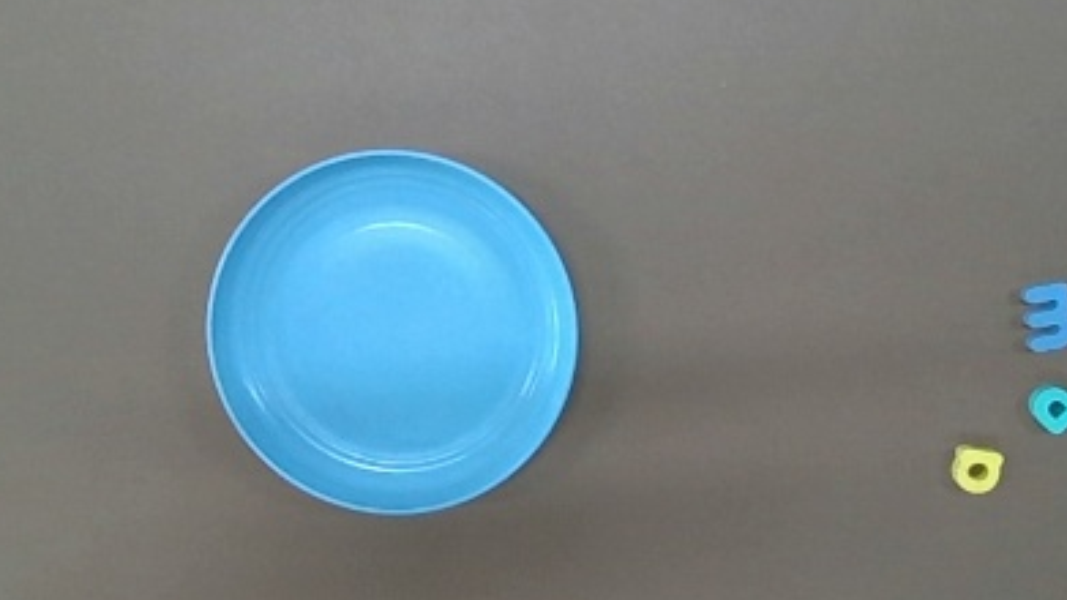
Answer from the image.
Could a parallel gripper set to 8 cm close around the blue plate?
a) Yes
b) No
b
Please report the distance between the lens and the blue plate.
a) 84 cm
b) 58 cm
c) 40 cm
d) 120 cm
b
